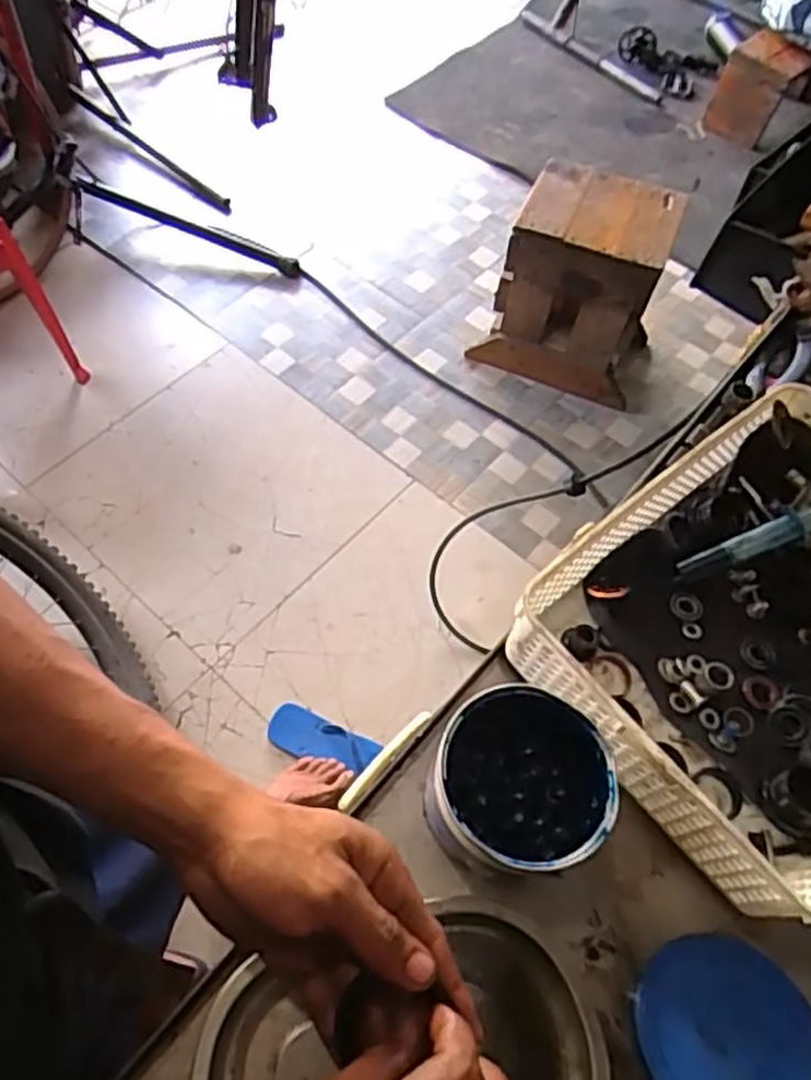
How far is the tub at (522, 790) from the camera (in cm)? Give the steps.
Opposite edges: (426, 785), (617, 785)
Actual span ~ 12.0 cm
Span in pixels = 617 - 426 = 191 px
Focal length ~ 770 px
Depth = focal length * actual span / span in pixels = 770 * 12.0 / 191 = 48.4 cm
